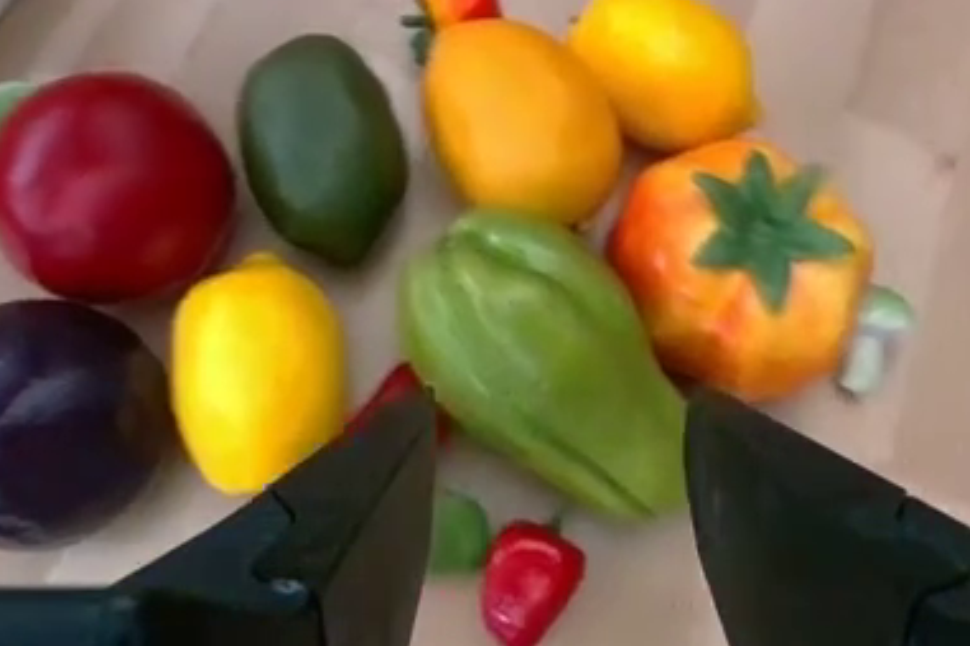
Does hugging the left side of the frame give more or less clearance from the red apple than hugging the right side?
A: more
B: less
B: less

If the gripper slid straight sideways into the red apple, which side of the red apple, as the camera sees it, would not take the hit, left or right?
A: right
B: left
B: left

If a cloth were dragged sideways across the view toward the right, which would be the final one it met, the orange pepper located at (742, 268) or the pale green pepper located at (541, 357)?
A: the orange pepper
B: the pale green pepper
A: the orange pepper

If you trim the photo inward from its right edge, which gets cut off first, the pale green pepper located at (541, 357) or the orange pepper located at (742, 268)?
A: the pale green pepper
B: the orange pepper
B: the orange pepper

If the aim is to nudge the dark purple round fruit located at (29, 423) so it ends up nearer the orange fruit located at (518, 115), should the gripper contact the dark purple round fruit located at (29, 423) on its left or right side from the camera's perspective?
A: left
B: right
A: left

